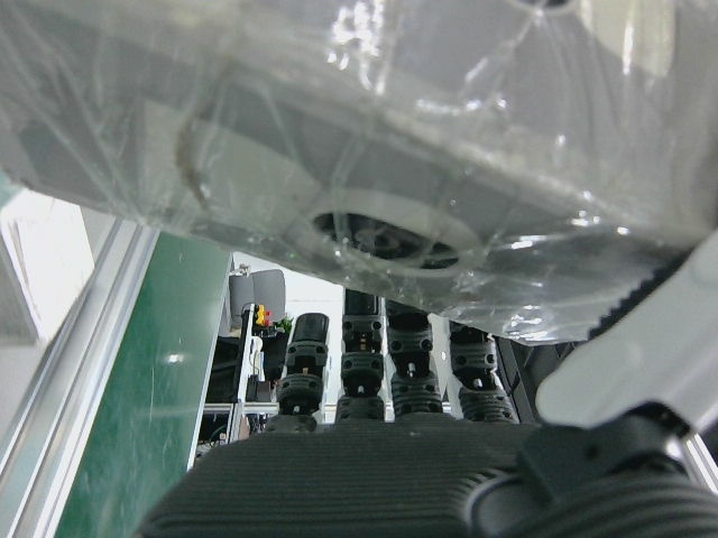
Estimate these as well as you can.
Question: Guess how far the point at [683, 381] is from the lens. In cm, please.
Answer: 10 centimeters

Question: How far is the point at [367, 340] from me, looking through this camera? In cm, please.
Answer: 22 centimeters

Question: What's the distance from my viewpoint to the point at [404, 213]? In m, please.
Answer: 0.15 meters

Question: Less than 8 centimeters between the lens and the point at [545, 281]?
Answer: No

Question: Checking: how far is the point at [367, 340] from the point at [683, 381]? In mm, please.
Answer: 131 millimeters

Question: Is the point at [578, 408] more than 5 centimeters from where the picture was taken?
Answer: Yes

